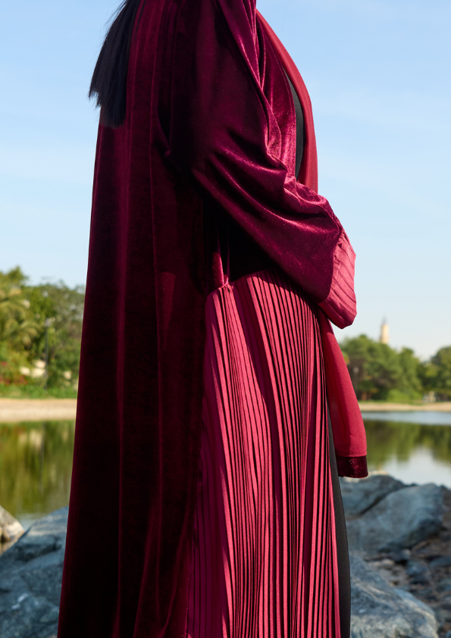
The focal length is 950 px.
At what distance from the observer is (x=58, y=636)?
174cm

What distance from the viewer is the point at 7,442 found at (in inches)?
774

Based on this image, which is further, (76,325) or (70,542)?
(76,325)

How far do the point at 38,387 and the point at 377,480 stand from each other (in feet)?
123

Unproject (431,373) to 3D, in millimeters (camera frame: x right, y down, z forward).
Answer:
(17072, 4609, 79449)

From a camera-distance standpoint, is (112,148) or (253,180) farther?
(112,148)

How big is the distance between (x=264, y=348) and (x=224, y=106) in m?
0.41

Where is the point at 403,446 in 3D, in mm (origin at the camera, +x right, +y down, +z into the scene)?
(4360, 3128, 23240)

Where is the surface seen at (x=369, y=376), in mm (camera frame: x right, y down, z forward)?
(10531, 4284, 70038)

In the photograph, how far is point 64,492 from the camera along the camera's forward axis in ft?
37.6

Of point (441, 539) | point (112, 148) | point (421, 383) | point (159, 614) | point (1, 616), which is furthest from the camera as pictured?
point (421, 383)

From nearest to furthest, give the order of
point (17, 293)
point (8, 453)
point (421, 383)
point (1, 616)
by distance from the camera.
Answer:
point (1, 616) < point (8, 453) < point (17, 293) < point (421, 383)

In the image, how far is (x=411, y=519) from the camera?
832 cm

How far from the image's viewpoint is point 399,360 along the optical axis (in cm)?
7809

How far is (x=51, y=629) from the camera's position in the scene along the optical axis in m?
5.08

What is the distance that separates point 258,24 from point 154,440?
2.49 feet

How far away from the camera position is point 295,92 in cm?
185

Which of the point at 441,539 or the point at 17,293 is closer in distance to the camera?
the point at 441,539

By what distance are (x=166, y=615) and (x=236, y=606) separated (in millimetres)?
133

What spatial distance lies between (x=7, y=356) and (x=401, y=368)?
3808cm

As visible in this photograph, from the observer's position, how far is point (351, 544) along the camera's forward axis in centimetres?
829

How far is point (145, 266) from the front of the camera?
170 centimetres

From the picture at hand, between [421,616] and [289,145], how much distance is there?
261cm
